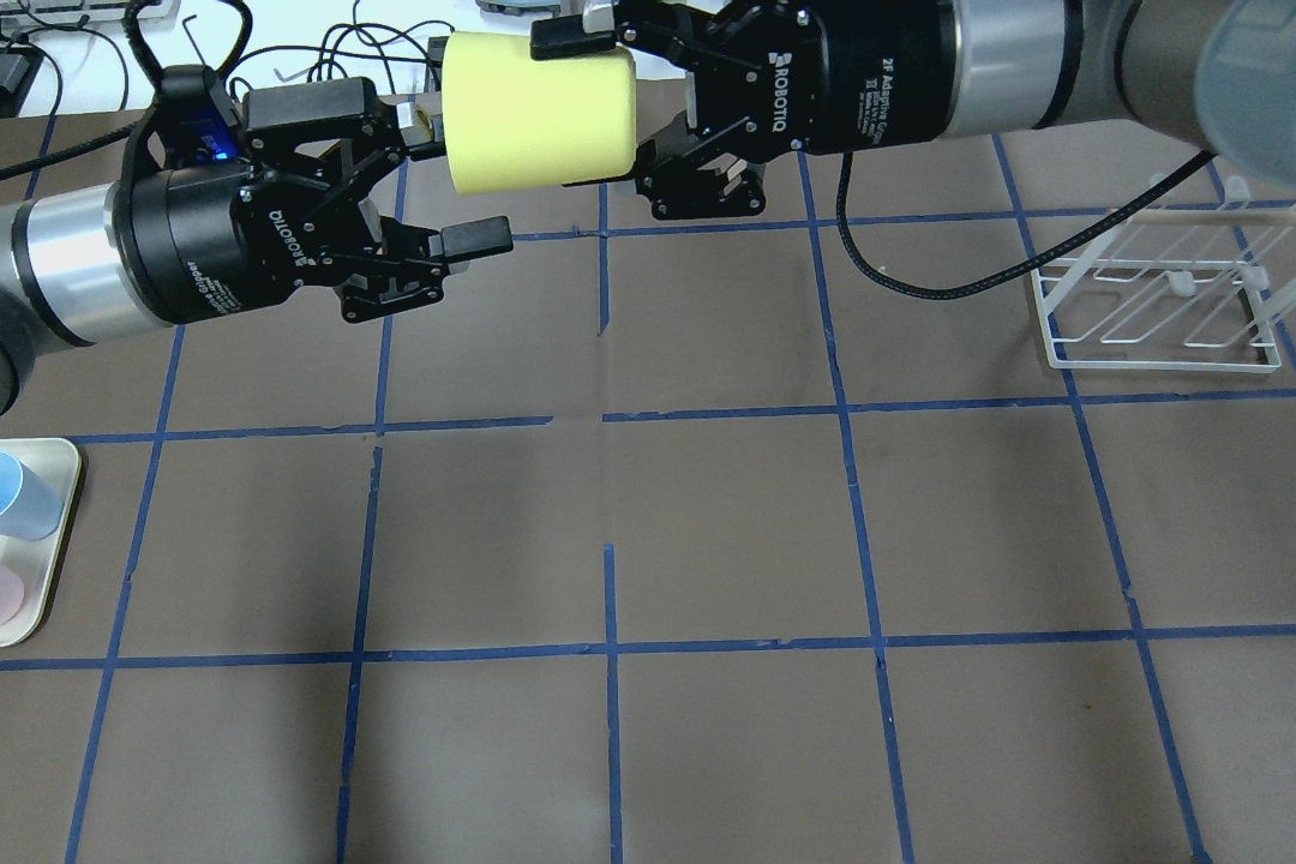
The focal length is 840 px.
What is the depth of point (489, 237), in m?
0.459
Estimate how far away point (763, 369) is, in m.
0.900
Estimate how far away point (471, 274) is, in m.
0.969
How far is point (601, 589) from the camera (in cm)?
80.7
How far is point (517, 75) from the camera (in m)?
0.369
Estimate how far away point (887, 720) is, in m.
0.745
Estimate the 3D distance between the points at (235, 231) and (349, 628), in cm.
50.6
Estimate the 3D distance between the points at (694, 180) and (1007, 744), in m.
0.591
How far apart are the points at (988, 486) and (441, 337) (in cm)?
59.3
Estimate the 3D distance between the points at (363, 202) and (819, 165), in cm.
73.6
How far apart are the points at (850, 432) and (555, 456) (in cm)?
30.5
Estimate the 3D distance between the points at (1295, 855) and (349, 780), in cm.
79.8
